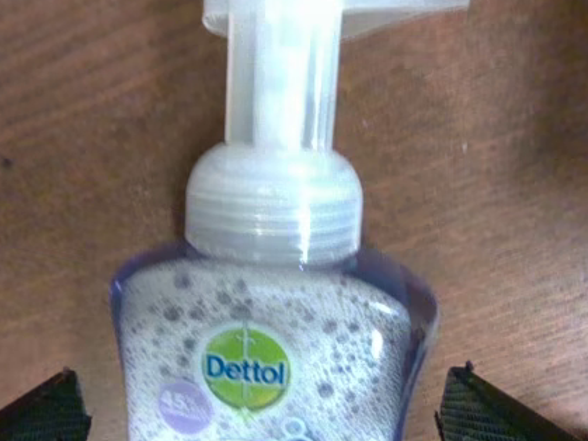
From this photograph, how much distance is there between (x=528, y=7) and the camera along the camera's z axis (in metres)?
0.120

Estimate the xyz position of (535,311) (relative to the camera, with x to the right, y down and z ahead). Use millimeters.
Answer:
(70, 26, 135)

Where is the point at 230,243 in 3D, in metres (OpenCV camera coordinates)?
(-0.015, 0.006, 0.108)

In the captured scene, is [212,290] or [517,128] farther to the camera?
[517,128]

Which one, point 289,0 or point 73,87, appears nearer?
point 289,0

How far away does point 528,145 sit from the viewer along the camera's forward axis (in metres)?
0.126

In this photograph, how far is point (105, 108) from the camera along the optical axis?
0.139m

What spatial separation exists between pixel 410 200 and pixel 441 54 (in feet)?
0.130

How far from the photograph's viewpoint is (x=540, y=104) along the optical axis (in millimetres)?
124

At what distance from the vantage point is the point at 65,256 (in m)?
0.150

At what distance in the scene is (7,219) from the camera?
150mm

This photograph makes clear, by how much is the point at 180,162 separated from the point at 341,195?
0.054m

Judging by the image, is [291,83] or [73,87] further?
[73,87]

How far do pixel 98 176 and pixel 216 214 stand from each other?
57 millimetres

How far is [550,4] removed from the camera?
0.119 metres

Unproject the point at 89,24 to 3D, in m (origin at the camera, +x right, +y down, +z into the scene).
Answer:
(-0.062, -0.059, 0.134)

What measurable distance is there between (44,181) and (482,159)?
0.135 meters

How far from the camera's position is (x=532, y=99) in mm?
124

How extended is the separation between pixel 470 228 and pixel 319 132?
0.171 ft

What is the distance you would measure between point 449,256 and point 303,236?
0.168ft

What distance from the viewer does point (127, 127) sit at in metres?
0.139
